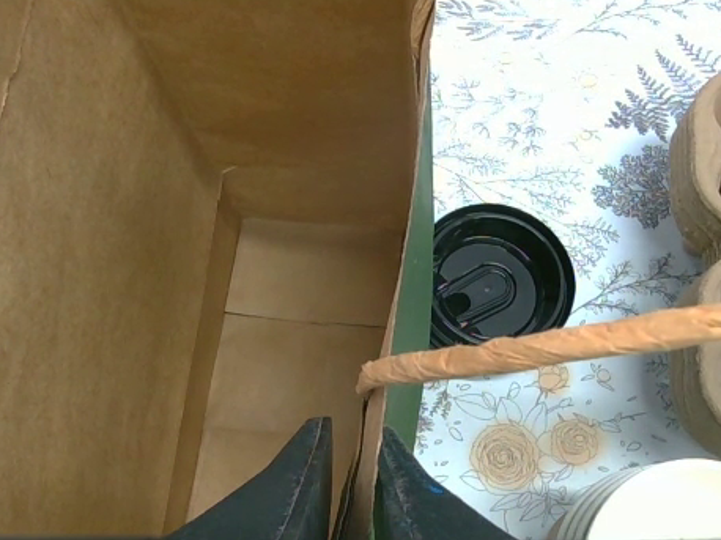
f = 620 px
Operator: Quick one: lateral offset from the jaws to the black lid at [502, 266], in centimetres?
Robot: right 8.4cm
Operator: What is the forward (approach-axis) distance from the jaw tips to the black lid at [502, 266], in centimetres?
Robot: 18.8cm
